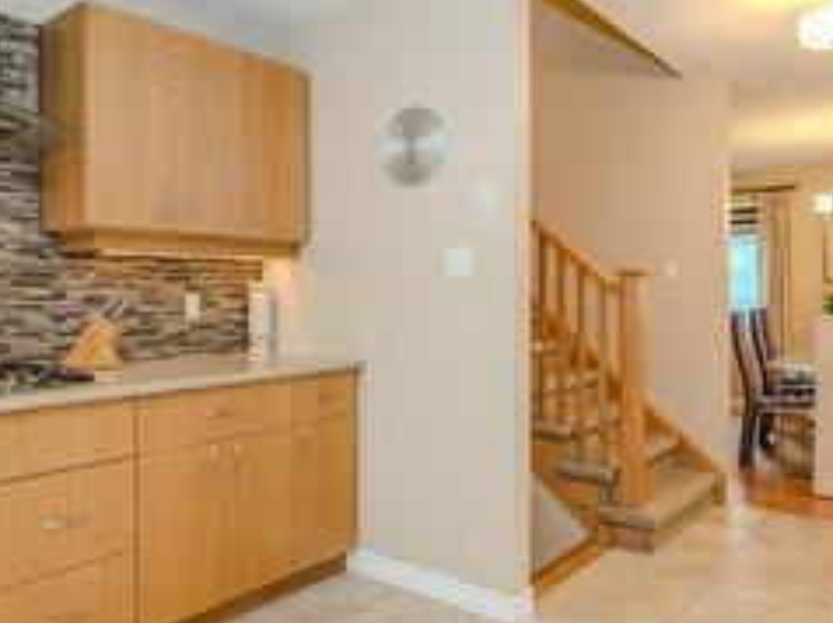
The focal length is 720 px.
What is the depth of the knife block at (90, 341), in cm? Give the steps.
Edges: (63, 361), (120, 361)
Physical span ≈ 20.6 cm
Span in the image = 120 − 63 = 57 px
Depth = focal length × physical span ÷ span in the image = 720 × 20.6 ÷ 57 = 260.2 cm
